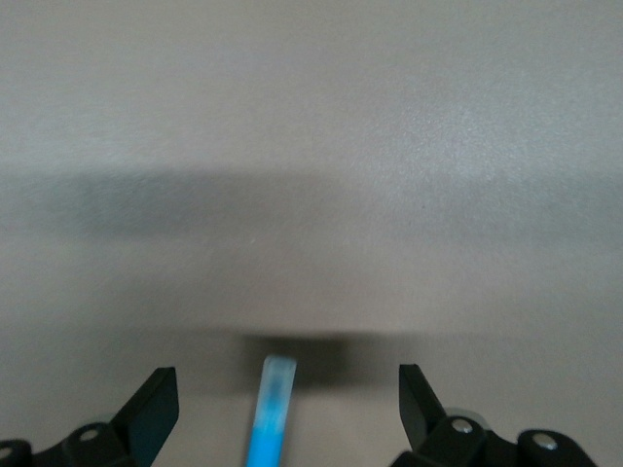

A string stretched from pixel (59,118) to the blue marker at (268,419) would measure 0.166 m.
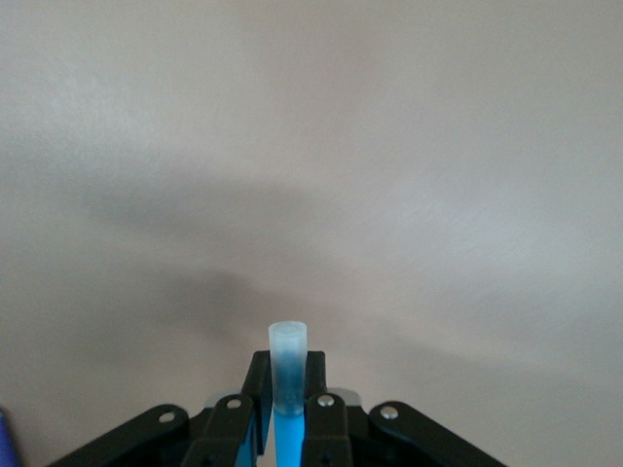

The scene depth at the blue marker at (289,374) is 0.148 m.
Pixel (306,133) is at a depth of 0.239 m.
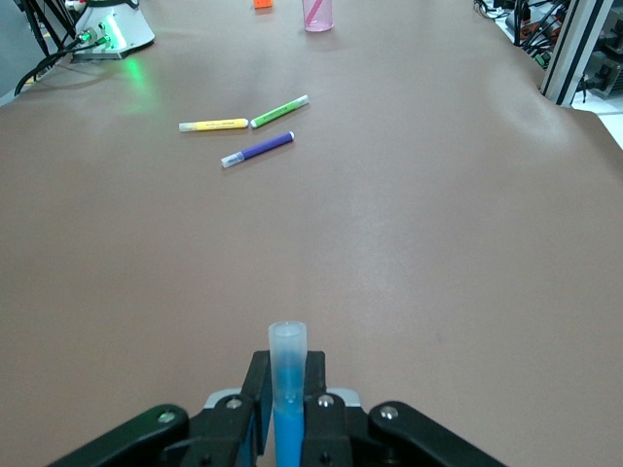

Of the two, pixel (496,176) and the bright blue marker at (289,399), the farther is pixel (496,176).
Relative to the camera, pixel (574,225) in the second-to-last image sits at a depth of 0.240 m.
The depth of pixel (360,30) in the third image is 1.015 m.
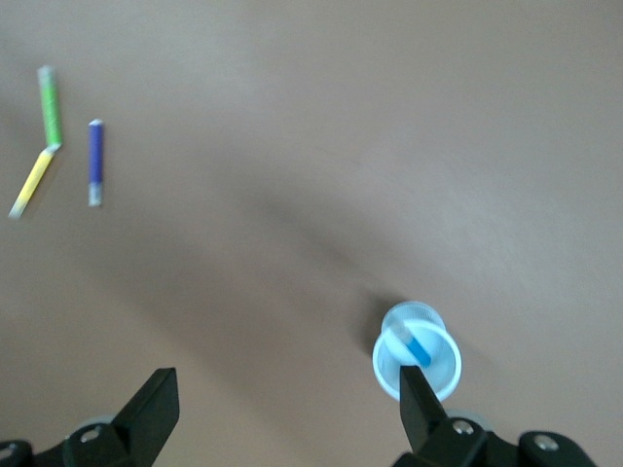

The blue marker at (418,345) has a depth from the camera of 0.472 m.
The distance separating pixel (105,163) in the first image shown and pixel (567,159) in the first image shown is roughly 0.206 m.
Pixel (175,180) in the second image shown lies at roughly 0.242 m from the camera.
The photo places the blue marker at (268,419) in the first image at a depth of 0.176 m.
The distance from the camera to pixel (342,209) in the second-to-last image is 0.515 m.
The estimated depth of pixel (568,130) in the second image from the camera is 0.237 m.
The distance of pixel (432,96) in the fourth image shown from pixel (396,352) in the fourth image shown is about 0.327 m.
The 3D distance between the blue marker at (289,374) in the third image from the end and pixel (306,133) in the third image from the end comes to 0.151 m.
